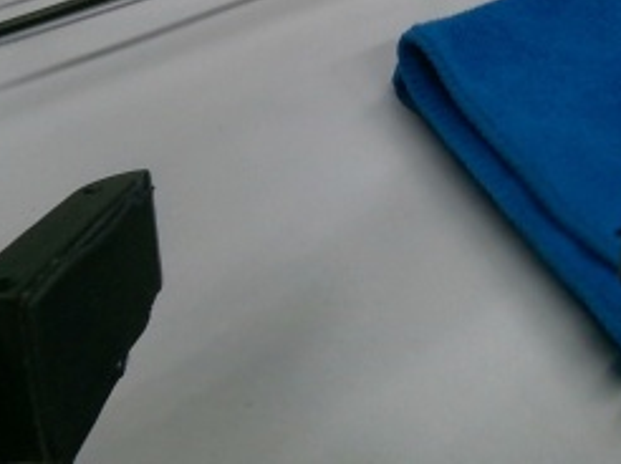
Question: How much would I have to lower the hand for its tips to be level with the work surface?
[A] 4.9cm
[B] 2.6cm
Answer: A

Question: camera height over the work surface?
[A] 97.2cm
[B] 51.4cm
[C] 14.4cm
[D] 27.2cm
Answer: C

